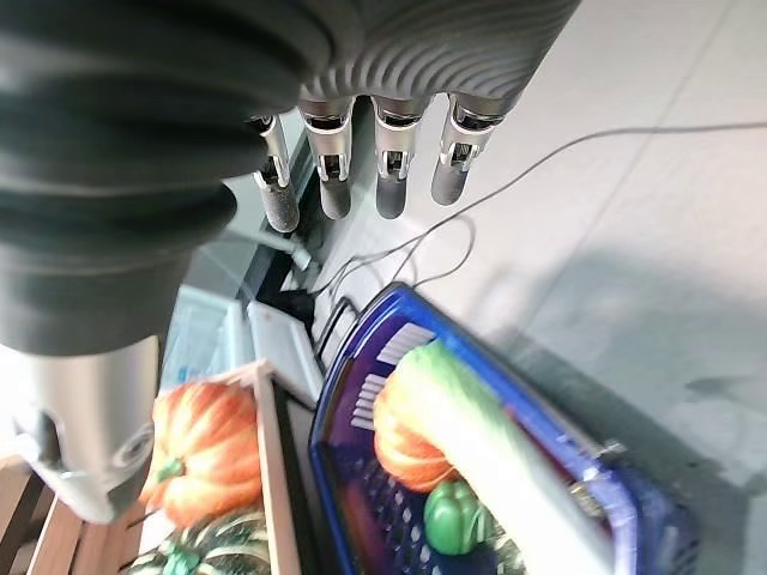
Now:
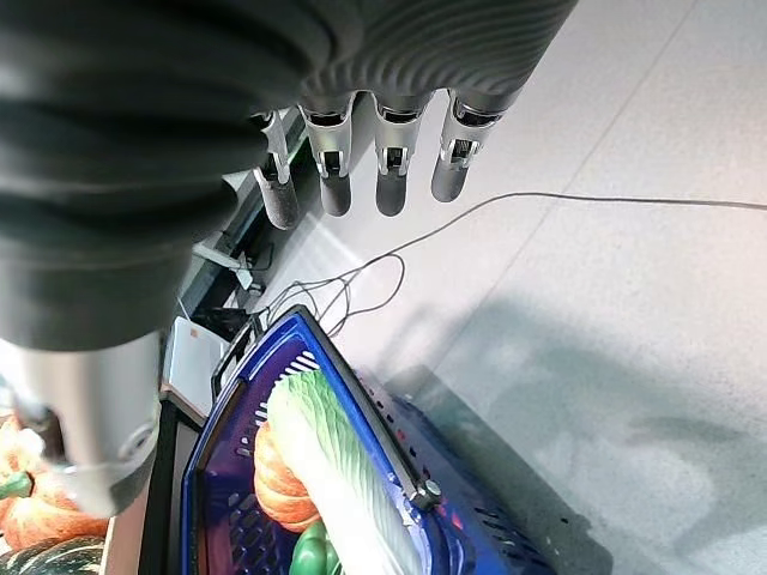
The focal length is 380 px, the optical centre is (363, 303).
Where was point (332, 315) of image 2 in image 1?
hidden
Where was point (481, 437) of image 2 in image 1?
[588, 392]
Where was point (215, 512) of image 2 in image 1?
[343, 478]
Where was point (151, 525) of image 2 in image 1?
[297, 493]
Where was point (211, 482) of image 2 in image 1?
[336, 452]
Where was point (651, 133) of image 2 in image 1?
[754, 51]
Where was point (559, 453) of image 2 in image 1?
[682, 401]
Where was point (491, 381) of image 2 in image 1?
[594, 335]
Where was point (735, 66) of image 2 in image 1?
out of view
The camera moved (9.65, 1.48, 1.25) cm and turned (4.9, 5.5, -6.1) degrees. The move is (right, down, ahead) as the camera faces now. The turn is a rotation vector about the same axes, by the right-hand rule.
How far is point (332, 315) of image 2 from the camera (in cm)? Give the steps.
Match in image 1: hidden, so can't triangulate
Estimated depth ≈ 120.5 cm
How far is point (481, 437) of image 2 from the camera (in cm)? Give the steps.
Match in image 1: (588, 392)
Lens distortion: small
With the camera's turn undone = (588, 392) rotated by (-4.9, -5.5, 6.1) degrees = (534, 443)
Parallax in x = 534 − 481 = 53 px
Pixels from centre = 534 − 363 = 171 px
Depth = (focal length × move right − pixels from centre × move ahead) / parallax = (380 × 9.65 − 171 × 1.25) / 53 = (3667 − 213.75) / 53 = 3453.25 / 53 = 65.2 cm
